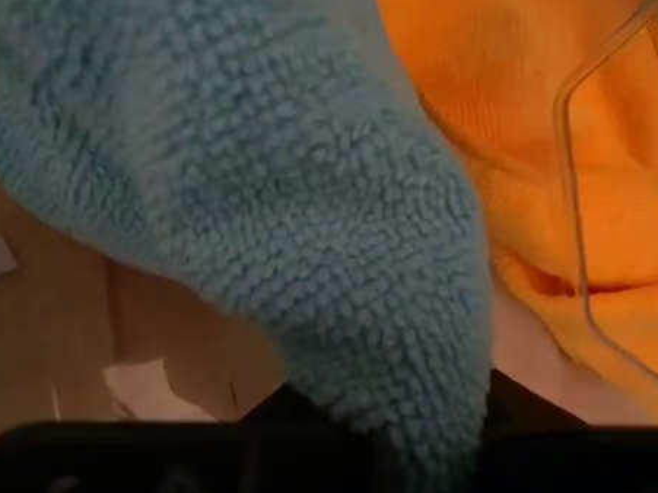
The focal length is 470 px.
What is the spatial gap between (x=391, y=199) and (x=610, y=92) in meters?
0.175

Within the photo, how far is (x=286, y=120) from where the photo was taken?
0.065m

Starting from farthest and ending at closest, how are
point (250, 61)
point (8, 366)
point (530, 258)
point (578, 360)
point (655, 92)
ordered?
1. point (578, 360)
2. point (655, 92)
3. point (530, 258)
4. point (8, 366)
5. point (250, 61)

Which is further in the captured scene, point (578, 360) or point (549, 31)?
point (578, 360)

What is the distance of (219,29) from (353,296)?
40 millimetres

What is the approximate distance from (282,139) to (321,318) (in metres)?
0.025

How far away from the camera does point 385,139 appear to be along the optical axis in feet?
0.213

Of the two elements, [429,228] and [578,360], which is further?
[578,360]

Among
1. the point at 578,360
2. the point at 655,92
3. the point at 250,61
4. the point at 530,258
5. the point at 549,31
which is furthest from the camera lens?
the point at 578,360

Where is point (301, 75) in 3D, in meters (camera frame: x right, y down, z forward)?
(-0.004, -0.023, 0.065)

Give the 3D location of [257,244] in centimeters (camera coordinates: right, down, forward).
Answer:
(-1.0, 0.0, 6.6)

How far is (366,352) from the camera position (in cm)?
6.5

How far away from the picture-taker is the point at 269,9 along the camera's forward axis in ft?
0.213

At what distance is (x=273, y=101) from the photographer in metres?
0.064

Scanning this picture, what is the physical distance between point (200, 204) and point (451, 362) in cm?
4.2

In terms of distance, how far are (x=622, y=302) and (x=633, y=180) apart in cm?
5.0

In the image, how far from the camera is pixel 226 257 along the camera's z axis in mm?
67

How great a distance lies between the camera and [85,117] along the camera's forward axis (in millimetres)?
74

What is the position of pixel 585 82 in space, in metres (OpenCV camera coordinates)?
(0.101, -0.065, 0.182)

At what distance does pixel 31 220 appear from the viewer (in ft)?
0.369

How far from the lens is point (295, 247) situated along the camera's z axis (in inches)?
2.57

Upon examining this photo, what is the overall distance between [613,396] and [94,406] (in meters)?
0.235
